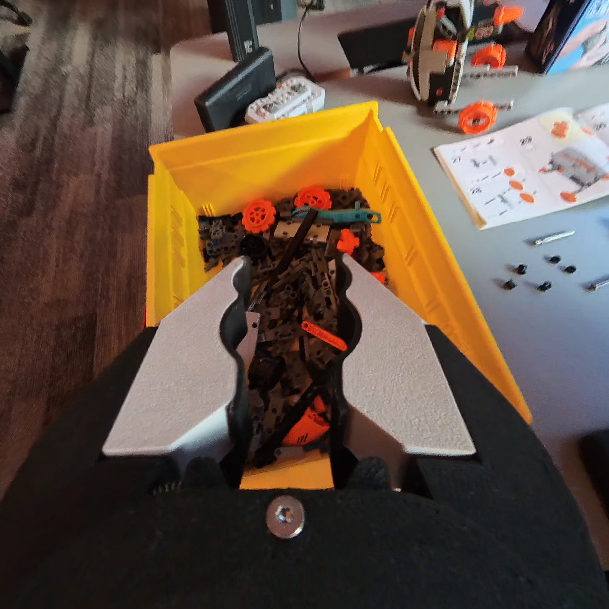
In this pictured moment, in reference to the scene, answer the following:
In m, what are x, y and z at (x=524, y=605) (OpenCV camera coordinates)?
(0.028, 0.038, 0.045)

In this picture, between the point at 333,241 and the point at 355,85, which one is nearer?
the point at 333,241

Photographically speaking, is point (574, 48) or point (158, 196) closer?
point (158, 196)

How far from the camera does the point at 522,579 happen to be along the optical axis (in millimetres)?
47

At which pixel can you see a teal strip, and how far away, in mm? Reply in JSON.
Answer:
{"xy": [349, 216], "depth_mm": 332}

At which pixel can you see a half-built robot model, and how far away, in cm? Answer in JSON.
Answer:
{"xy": [442, 41], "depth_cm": 35.1}

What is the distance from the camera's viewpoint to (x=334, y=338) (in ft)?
0.956

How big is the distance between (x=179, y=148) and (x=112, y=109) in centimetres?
171.5

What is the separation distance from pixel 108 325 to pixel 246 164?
1019 millimetres

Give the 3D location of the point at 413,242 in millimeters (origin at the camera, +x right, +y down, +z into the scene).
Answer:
(88, -52, 267)

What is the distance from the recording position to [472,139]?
40.1cm

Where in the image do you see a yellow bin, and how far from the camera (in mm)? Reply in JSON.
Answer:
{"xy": [264, 146], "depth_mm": 305}

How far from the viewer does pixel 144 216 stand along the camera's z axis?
4.188 feet

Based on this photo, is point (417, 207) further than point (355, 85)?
No

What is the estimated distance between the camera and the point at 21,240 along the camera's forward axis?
1259 mm

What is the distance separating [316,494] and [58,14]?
3064 millimetres

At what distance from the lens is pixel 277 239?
1.136ft

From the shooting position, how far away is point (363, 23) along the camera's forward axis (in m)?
0.514

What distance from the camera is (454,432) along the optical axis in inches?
2.68

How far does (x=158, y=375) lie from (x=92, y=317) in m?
1.252

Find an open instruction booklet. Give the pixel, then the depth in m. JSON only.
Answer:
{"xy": [538, 168], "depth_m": 0.374}
